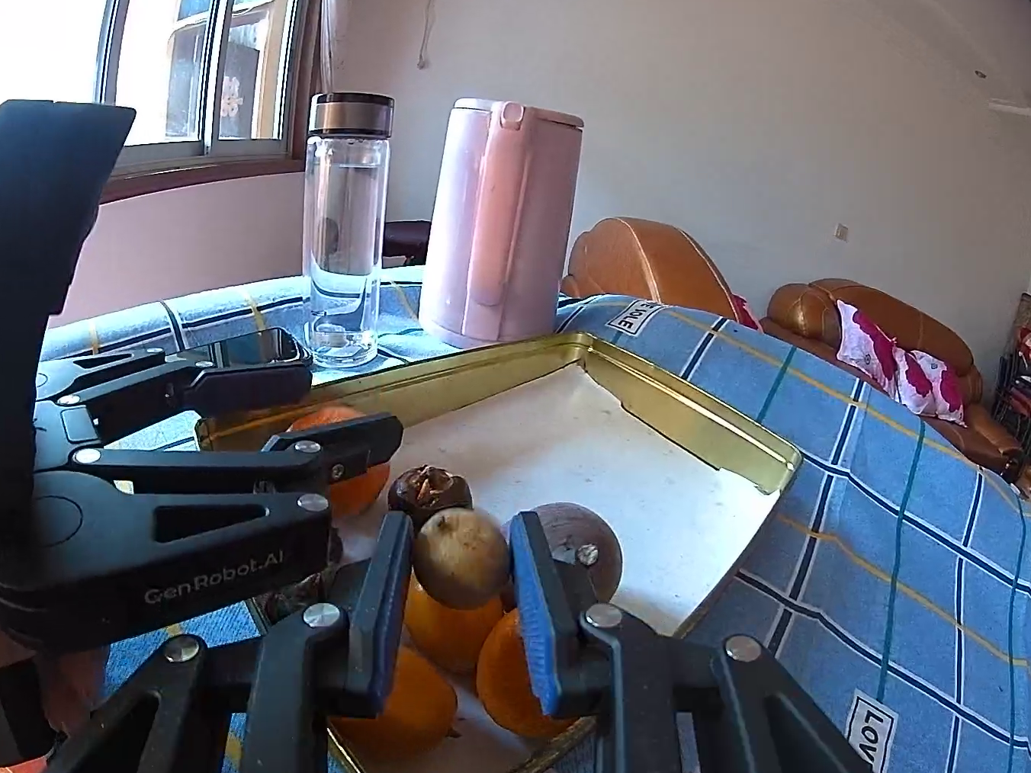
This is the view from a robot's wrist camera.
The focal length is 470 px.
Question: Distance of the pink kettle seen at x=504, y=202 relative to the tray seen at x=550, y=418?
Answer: 155 millimeters

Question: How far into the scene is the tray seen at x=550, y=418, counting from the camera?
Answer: 310 millimeters

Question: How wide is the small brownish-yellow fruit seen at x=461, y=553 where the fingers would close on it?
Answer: 23 millimeters

